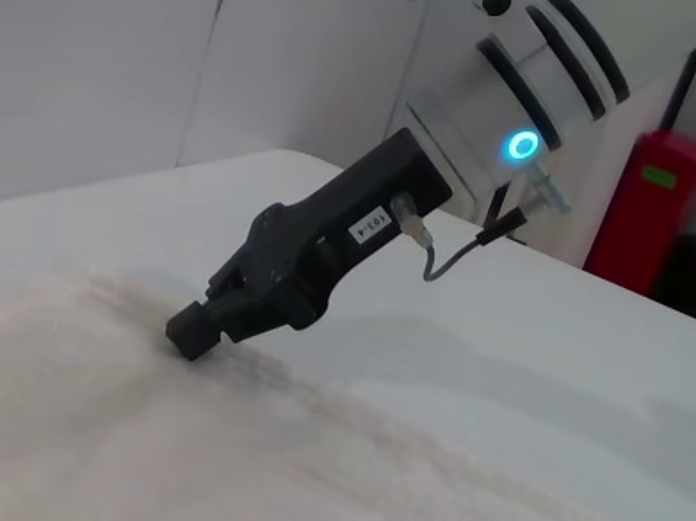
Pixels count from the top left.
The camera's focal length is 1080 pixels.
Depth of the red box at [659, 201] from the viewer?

2.57 m.

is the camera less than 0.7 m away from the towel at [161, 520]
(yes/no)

Yes.

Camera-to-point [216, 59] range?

0.77 m.

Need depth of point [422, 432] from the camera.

0.52 m.

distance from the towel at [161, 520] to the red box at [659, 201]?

2.33 m.

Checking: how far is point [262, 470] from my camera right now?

0.44 m.

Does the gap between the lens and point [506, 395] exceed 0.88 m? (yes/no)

No.

